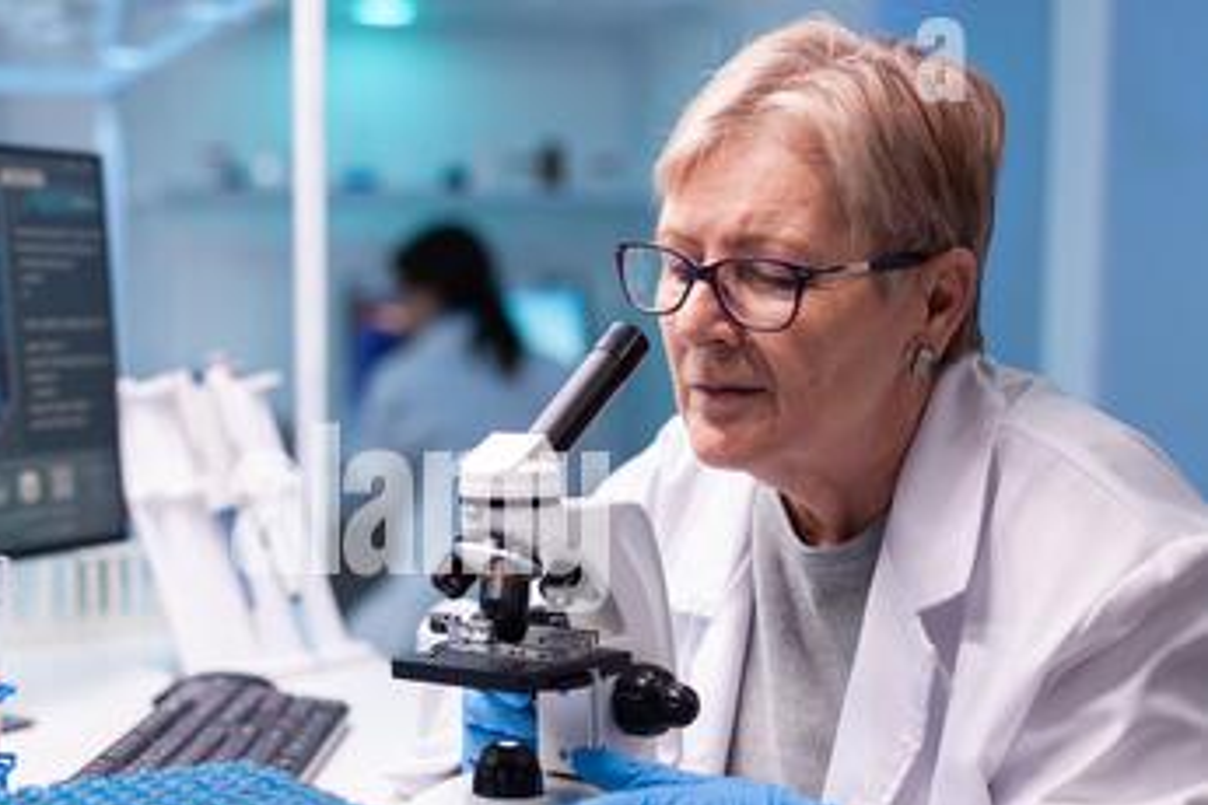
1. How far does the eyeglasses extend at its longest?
0.15 m
